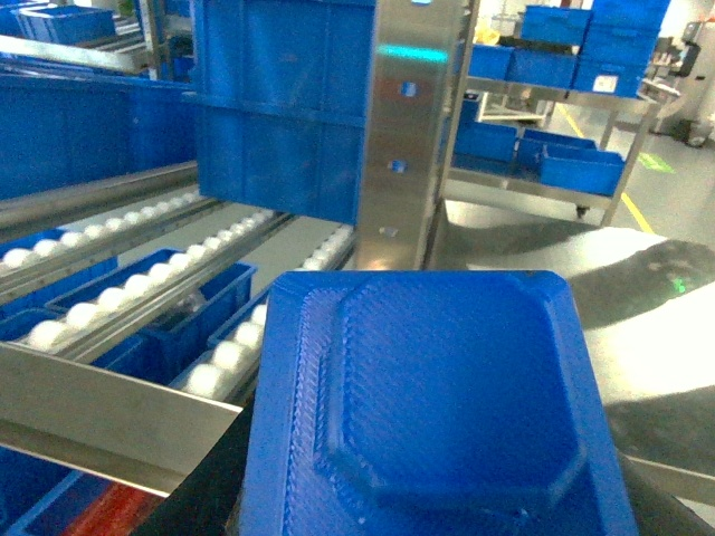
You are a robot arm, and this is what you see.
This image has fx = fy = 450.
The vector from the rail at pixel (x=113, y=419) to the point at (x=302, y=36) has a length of 55.4 centimetres.
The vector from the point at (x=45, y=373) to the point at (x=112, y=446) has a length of 7.0 centimetres.
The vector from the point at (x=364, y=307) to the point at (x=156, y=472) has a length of 34.0 centimetres.
